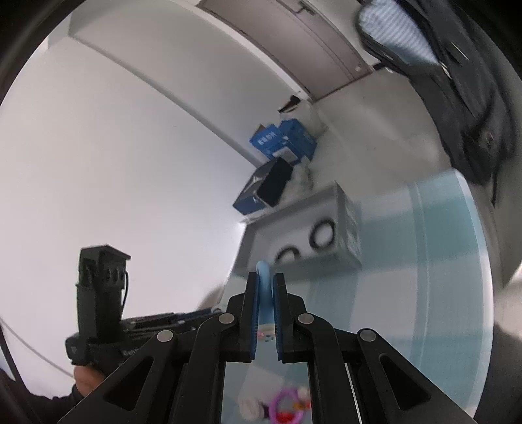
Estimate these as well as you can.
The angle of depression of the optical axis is 25°.
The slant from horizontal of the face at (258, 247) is 88°.
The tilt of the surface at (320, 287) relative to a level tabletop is 0°.
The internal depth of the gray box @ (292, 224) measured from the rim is 0.056 meters.
